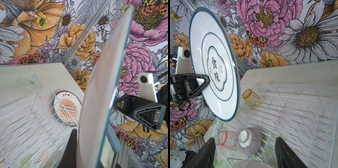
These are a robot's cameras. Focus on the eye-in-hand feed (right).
Input: Do you know how far the fingertips are from the bowl at (250,141)? Report lengths in centimeters.
Output: Around 32.7 cm, I'd say.
Input: If the gripper were to line up with the yellow tumbler at (251,100), would it shift left or right?
Output: From what I can see, right.
Input: What's the camera depth reading for the yellow tumbler at (251,100)? Report lengths in centimeters.
Output: The yellow tumbler at (251,100) sits about 50.5 cm away.
